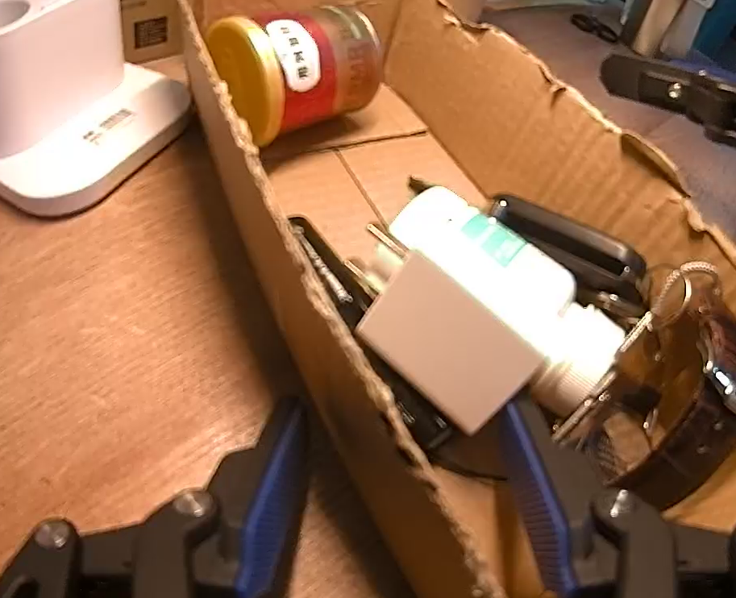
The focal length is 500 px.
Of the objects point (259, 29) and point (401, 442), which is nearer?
point (401, 442)

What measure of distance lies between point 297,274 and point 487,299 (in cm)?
4.2

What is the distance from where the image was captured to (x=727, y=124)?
0.11 metres

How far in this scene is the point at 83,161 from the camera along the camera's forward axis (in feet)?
0.57

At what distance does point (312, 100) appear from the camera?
0.18m

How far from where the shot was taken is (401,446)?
0.08 metres

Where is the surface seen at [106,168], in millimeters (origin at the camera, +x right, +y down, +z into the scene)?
(-106, -51, 174)

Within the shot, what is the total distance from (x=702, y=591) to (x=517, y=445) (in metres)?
0.05

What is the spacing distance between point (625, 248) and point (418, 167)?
0.370ft

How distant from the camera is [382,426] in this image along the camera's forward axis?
8.4 cm

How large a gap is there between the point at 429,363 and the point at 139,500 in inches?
3.47

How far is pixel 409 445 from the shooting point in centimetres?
7.9

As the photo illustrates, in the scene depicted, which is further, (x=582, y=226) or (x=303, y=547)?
(x=582, y=226)

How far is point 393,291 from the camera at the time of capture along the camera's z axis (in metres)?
0.12

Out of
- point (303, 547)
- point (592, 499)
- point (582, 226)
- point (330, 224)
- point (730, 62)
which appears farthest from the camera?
point (730, 62)

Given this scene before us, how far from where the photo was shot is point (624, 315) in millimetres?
136

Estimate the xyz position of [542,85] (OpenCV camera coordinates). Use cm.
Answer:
(6.9, -8.5, 17.5)

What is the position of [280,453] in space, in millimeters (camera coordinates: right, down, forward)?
(-18, 32, 98)

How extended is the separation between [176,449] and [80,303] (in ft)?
0.21

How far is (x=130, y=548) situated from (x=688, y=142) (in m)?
0.43

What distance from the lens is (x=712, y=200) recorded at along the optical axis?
0.914 feet

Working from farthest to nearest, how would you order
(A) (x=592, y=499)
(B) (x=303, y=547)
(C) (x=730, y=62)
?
1. (C) (x=730, y=62)
2. (B) (x=303, y=547)
3. (A) (x=592, y=499)
